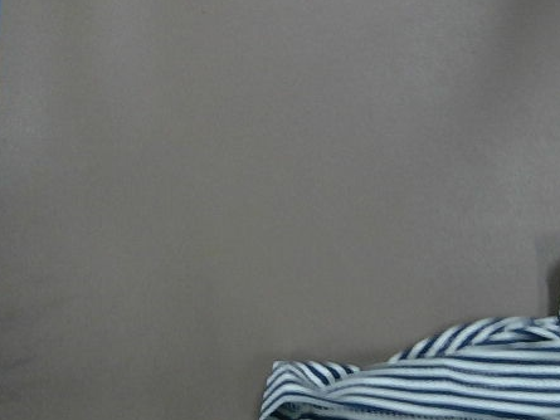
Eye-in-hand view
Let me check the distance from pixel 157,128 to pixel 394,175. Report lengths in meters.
0.127 meters.
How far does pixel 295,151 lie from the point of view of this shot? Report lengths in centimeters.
30.9 centimeters.
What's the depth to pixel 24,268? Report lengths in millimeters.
287 millimeters.
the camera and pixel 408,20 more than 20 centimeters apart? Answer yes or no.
Yes.
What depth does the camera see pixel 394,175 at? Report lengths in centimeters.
30.1 centimeters.
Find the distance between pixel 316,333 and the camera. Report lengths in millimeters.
268 millimeters.
